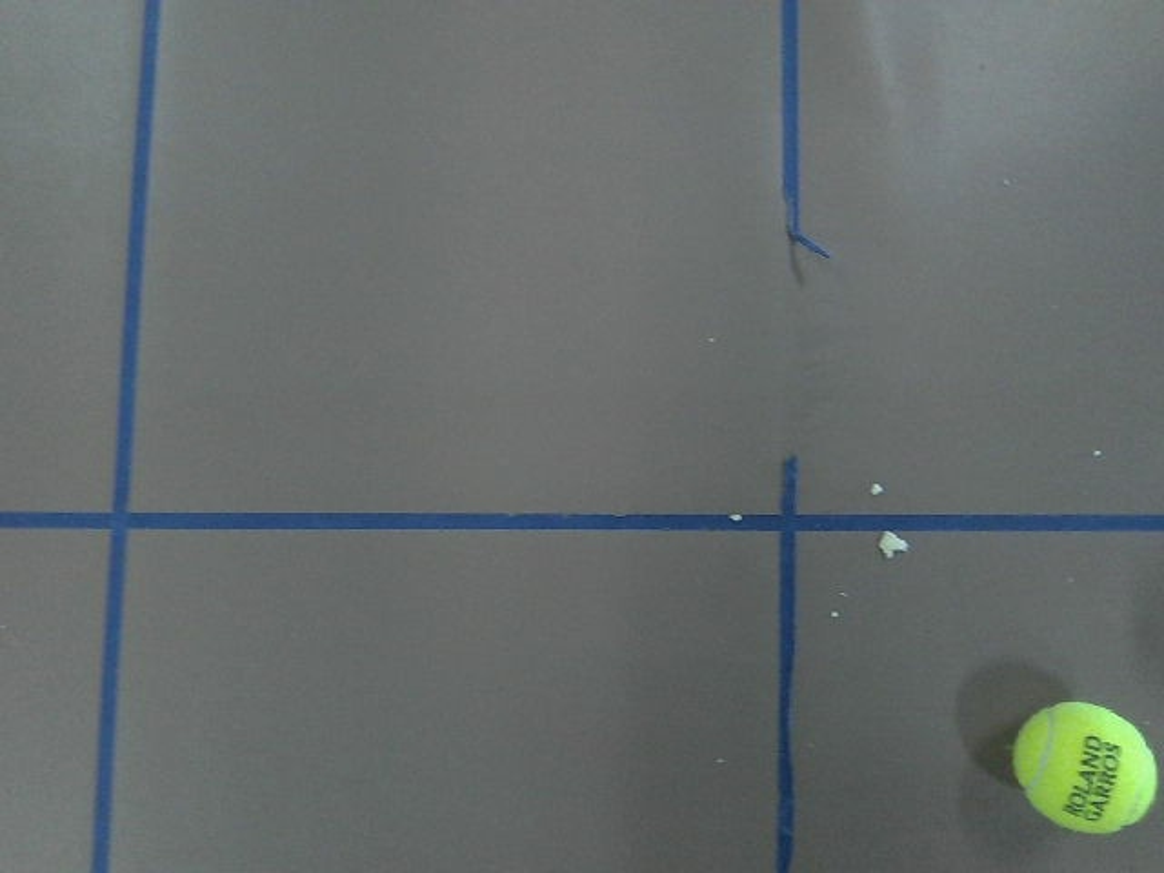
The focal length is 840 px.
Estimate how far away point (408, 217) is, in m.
0.501
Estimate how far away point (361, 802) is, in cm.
48.3
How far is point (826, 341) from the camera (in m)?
0.497
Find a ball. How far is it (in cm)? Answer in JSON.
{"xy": [1084, 764], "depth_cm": 41.6}
